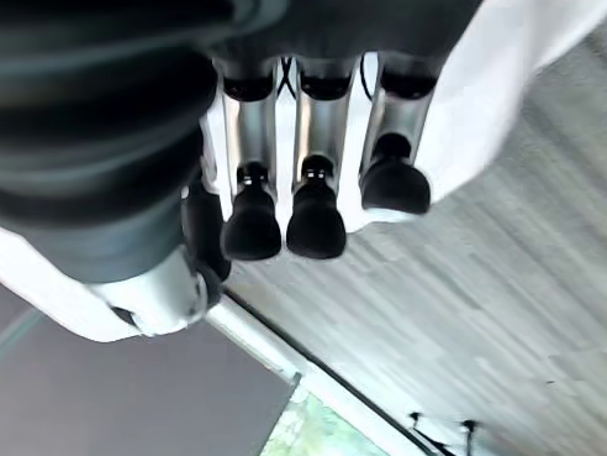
<question>Which one is closer to the lens, the spot at pixel (513,372) or the spot at pixel (235,399), in this image?
A) the spot at pixel (235,399)
B) the spot at pixel (513,372)</question>
<answer>B</answer>
<question>What's the range from the camera to the spot at pixel (418,54)?
A) 3.4 inches
B) 16.3 inches
C) 9.6 inches
D) 5.7 inches</question>
<answer>A</answer>
<question>How far from the spot at pixel (513,372) is the spot at pixel (441,231)?
A) 24.4 inches
B) 53.4 inches
C) 5.1 inches
D) 11.2 inches</question>
<answer>A</answer>
<question>I want the one farther from the camera, the spot at pixel (154,160) or the spot at pixel (441,231).
A) the spot at pixel (441,231)
B) the spot at pixel (154,160)</question>
<answer>A</answer>
<question>Please determine how far apart the spot at pixel (154,160) and the spot at pixel (235,399) are.
A) 131.9 inches
B) 586.9 inches
C) 62.5 inches
D) 278.2 inches</question>
<answer>C</answer>
<question>Camera distance of the spot at pixel (131,231)?
A) 2.7 inches
B) 1.7 inches
C) 1.1 inches</question>
<answer>A</answer>
<question>From this vantage point, how far off is the spot at pixel (107,214)?
A) 8.7 inches
B) 1.3 inches
C) 2.5 inches
D) 4.7 inches</question>
<answer>C</answer>
